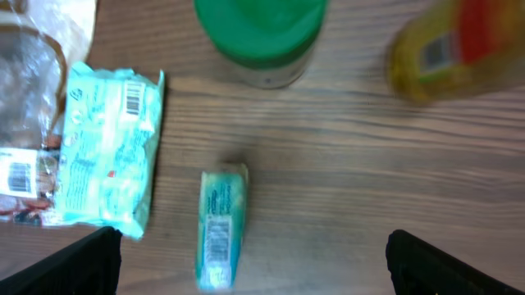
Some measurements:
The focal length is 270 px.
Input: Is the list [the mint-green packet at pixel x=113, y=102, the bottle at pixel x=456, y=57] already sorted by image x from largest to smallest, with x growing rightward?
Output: no
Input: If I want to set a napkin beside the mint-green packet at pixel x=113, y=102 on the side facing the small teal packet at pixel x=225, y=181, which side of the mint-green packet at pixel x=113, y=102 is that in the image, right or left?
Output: right
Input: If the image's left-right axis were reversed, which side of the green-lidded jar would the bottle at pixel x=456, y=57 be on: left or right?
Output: left
